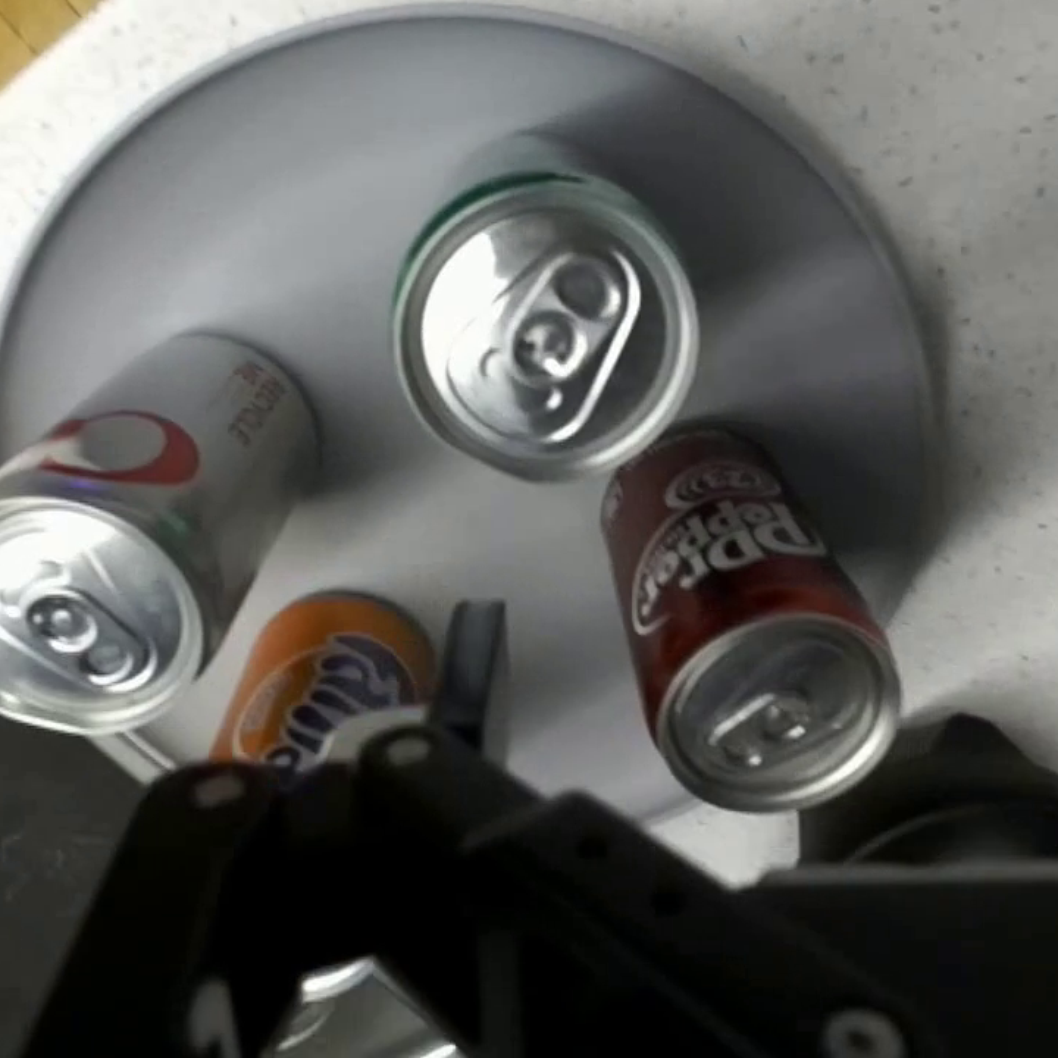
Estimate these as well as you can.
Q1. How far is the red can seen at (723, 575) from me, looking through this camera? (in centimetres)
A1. 23.6

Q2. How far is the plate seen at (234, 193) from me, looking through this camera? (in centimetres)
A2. 27.2

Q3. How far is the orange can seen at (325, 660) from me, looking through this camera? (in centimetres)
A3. 29.5

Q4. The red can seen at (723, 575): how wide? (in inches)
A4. 2.1

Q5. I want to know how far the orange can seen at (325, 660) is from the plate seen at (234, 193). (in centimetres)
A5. 12.5

